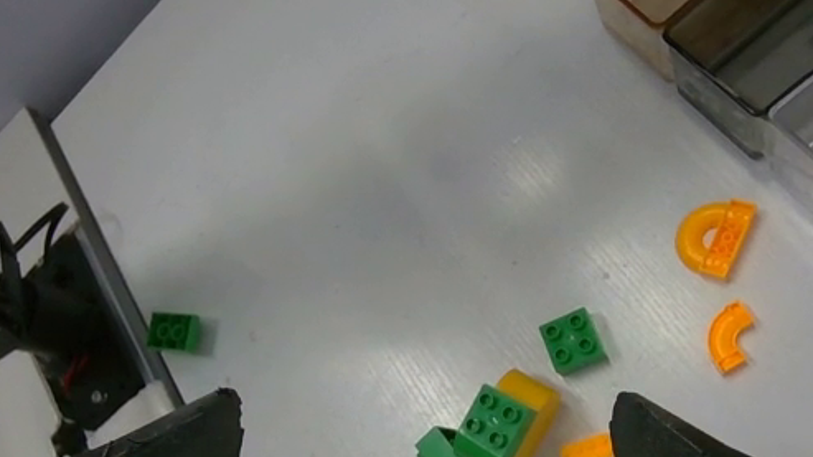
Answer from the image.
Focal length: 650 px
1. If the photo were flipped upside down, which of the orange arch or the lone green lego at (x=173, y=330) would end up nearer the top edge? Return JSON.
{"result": "the lone green lego"}
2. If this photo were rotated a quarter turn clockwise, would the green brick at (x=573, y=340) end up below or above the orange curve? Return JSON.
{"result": "above"}
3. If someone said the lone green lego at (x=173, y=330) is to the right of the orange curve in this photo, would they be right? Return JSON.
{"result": "no"}
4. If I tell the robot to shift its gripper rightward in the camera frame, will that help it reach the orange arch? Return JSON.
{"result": "yes"}
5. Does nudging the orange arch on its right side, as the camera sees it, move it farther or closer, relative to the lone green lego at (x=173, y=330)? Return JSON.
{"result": "closer"}
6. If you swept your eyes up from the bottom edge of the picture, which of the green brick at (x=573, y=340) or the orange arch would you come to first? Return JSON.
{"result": "the green brick"}
